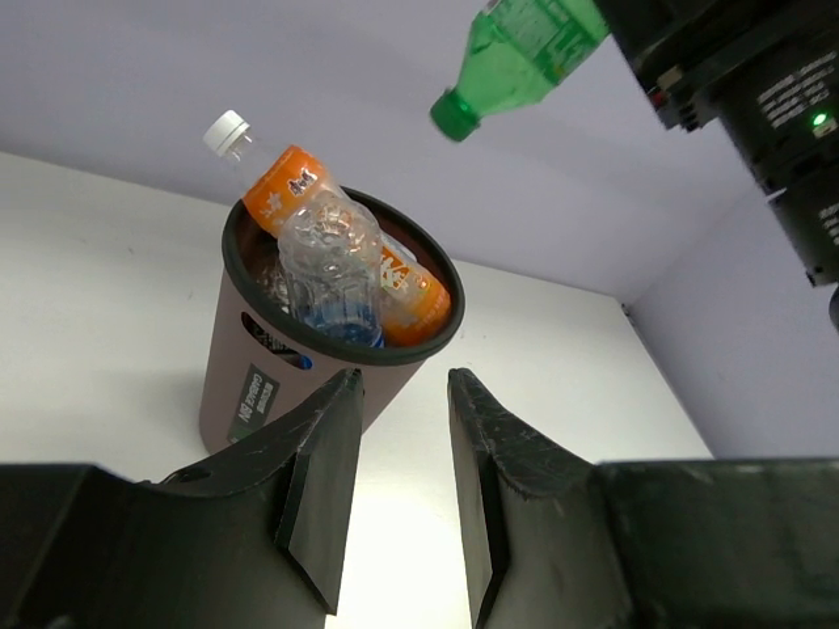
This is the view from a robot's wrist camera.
> Would moving the gripper 6.2 centimetres in its pointing direction leave it still before the brown bin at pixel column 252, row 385? Return JSON.
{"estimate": true}
> please estimate depth for the green bottle
Use cm. Return JSON.
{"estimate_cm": 27.3}
> Tell me if the tool tip is pointed at the green bottle with no more than 4 centimetres of miss. Return JSON.
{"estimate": false}
> Side of the brown bin with respect to the end effector: left or right? Return JSON.
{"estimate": "left"}
